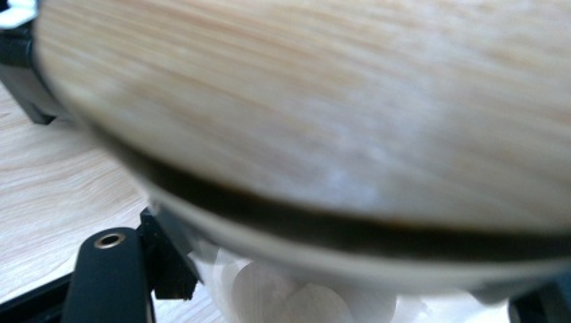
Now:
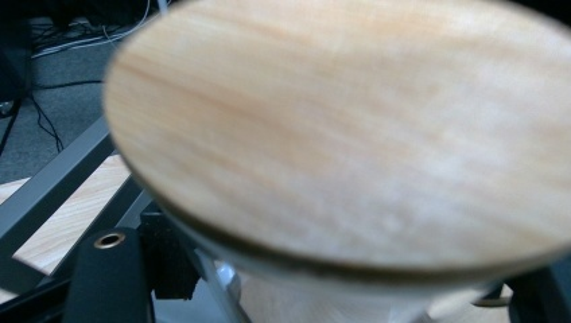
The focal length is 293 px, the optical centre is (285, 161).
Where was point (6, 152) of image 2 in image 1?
out of view
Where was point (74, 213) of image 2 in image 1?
out of view
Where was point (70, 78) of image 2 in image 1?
out of view
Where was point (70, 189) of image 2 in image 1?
out of view
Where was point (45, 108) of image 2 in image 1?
out of view
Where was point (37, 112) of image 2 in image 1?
out of view
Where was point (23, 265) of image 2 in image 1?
out of view
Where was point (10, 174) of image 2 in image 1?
out of view
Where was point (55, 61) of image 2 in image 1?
out of view
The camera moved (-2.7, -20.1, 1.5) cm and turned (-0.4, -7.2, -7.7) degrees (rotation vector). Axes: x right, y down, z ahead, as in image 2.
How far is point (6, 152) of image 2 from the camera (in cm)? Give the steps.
Same point in image 1: out of view, so can't triangulate
Depth ≈ 111.3 cm
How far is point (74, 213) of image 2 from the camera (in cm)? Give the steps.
Same point in image 1: out of view, so can't triangulate
Depth ≈ 30.3 cm
